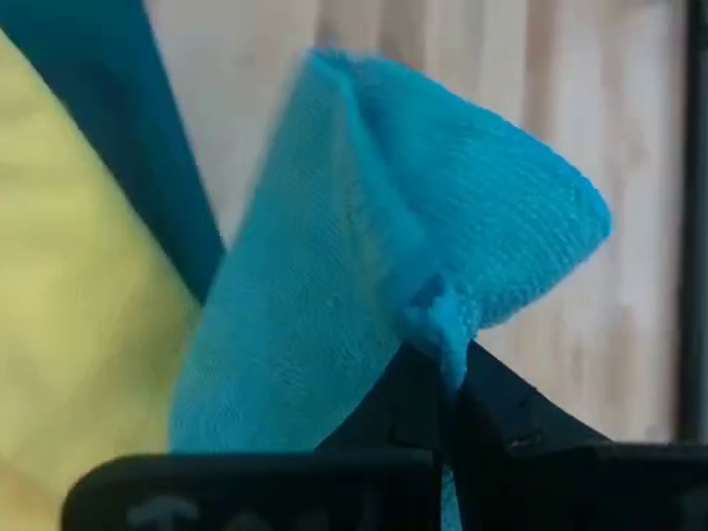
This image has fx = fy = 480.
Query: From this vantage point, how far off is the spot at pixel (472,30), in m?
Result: 0.350 metres, roughly.
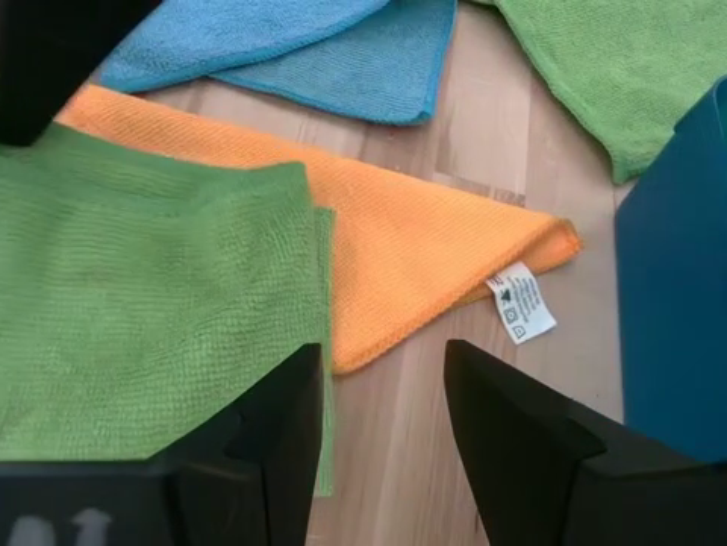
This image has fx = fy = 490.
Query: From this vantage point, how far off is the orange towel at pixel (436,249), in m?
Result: 0.198 metres, roughly.
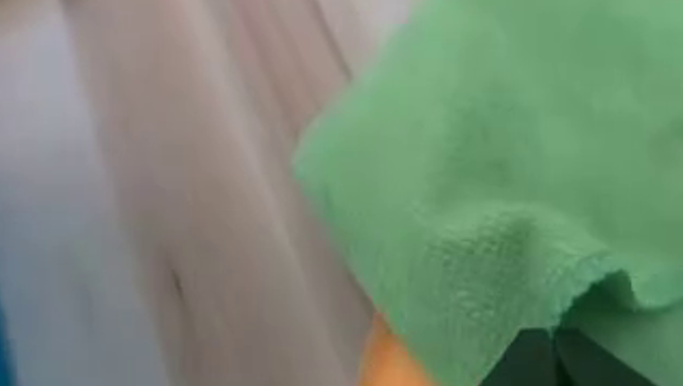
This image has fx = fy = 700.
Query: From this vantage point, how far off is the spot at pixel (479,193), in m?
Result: 0.142 metres, roughly.
